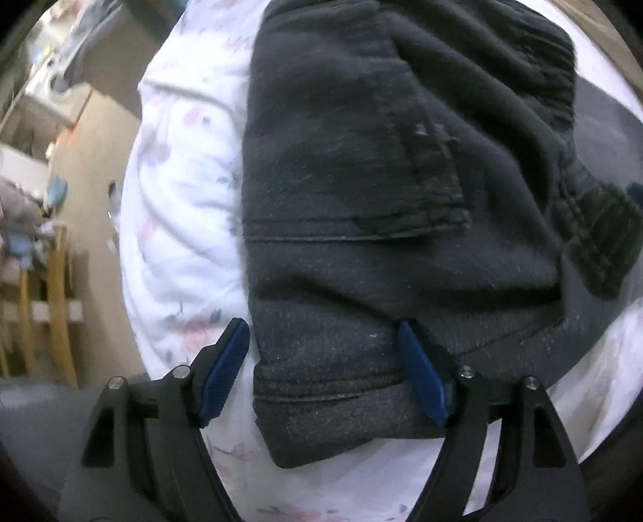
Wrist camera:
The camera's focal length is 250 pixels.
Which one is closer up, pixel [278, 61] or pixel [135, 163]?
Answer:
pixel [278, 61]
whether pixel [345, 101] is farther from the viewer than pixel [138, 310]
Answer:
nope
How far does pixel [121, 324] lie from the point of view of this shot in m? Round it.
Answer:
0.69m
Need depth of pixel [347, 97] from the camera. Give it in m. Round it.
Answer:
0.08m
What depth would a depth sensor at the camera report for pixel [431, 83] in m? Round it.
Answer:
0.08m
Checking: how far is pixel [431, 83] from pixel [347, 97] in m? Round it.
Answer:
0.04m
